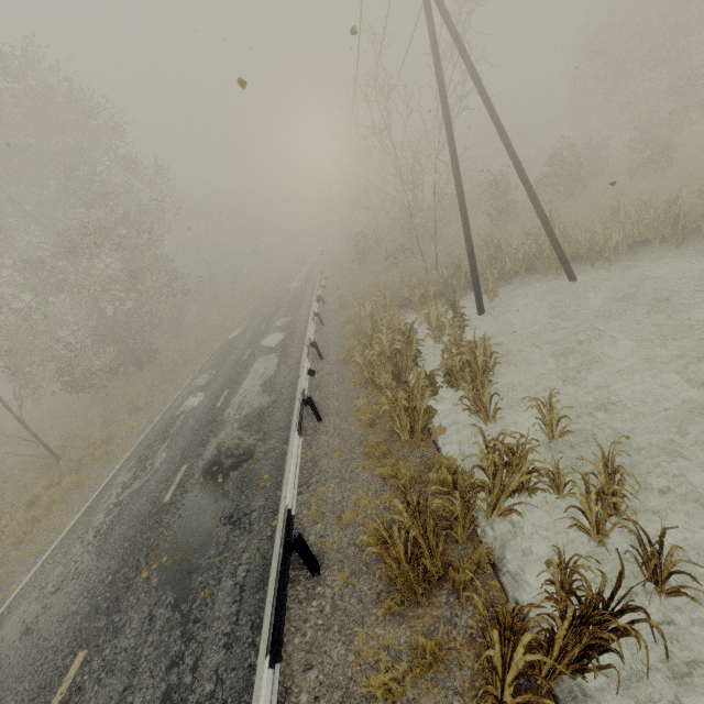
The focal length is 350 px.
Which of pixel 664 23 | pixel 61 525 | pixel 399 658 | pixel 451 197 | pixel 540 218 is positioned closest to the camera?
pixel 399 658

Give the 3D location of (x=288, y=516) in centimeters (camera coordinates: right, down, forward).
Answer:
(-119, 310, 664)

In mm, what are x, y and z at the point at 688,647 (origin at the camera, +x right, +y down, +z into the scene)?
(4121, 3622, 4316)

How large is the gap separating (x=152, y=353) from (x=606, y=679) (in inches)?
1146

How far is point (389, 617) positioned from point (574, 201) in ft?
95.9

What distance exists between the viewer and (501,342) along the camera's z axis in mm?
12156

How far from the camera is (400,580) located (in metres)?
5.14

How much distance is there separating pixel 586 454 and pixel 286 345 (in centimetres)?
1435

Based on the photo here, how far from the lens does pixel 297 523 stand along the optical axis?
756cm

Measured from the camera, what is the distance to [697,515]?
18.1ft

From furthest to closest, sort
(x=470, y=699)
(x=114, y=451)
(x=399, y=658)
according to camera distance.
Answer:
(x=114, y=451) → (x=399, y=658) → (x=470, y=699)

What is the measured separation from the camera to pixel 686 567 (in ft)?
16.4

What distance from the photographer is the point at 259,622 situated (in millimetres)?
5777

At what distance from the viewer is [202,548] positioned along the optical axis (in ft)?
25.0

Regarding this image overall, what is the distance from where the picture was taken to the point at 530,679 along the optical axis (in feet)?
13.9

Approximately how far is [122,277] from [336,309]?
13.4 meters

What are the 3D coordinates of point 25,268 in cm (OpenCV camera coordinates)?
(-1718, -438, 1855)

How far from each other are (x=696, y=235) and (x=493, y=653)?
17.2m

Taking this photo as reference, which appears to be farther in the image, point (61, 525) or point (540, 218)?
point (540, 218)

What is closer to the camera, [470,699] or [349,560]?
[470,699]

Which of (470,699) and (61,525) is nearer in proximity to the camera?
(470,699)
